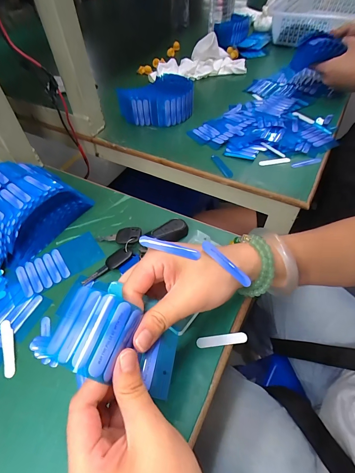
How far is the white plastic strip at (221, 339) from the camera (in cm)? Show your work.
Edge pixels: (196, 344), (247, 336)
Actual span ≈ 5.3 cm
Apparent span = √((247 - 196)² + (344 - 336)²) = 52 px
Focal length ≈ 260 px
Depth = focal length · actual span / apparent span = 260 · 5.3 / 52 = 26.5 cm
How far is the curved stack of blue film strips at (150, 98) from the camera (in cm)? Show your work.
Edge pixels: (117, 99), (193, 99)
Actual span ≈ 15.5 cm
Apparent span = 193 - 117 = 76 px
Depth = focal length · actual span / apparent span = 260 · 15.5 / 76 = 53.0 cm
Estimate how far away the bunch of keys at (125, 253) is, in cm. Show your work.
Edge pixels: (81, 282), (187, 231)
Actual span ≈ 15.3 cm
Apparent span = √((187 - 81)² + (282 - 231)²) = 118 px
Depth = focal length · actual span / apparent span = 260 · 15.3 / 118 = 33.7 cm
